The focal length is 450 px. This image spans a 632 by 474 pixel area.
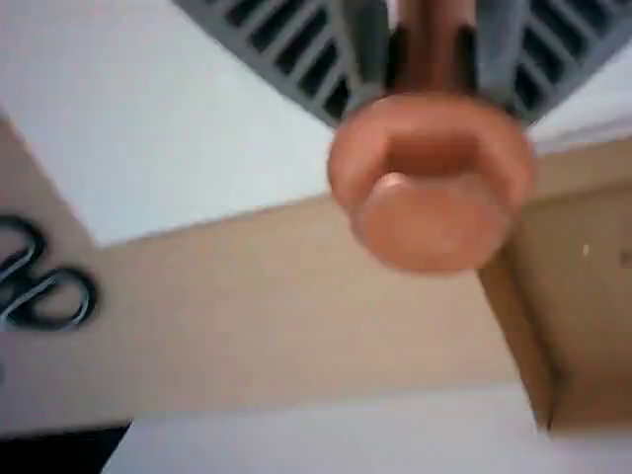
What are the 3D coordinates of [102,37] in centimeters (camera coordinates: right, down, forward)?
(-12.6, -12.1, 28.0)

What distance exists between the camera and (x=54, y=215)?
1.167 ft

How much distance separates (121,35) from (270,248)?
0.17 metres

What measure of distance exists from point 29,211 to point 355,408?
0.32 m

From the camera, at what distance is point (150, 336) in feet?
1.22

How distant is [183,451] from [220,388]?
0.05 meters

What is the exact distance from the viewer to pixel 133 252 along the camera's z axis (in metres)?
0.36

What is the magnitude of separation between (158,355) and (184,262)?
81 millimetres

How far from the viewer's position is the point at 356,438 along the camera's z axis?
1.264 ft

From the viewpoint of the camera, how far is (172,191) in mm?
328

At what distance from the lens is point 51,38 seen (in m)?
0.29

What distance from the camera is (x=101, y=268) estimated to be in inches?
14.45

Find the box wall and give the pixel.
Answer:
[583, 305]

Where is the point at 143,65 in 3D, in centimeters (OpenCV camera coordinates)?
(-10.2, -10.4, 28.4)

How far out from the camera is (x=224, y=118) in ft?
0.95
